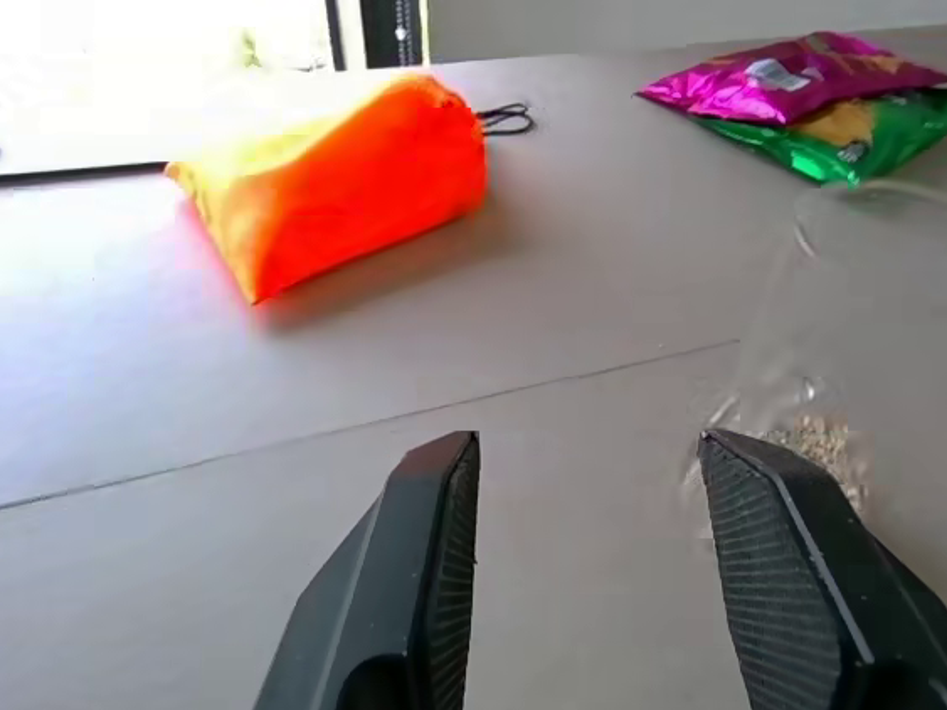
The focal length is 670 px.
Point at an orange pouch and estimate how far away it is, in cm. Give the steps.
Location: (335, 189)
Edges: (211, 233), (479, 126)
Apparent span = √((479 − 211)² + (233 − 126)²) = 289 px
True span ≈ 15.8 cm
Depth = focal length × true span ÷ apparent span = 670 × 15.8 ÷ 289 = 36.6 cm
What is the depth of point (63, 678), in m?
0.208
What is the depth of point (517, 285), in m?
0.363
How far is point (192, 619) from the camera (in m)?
0.223
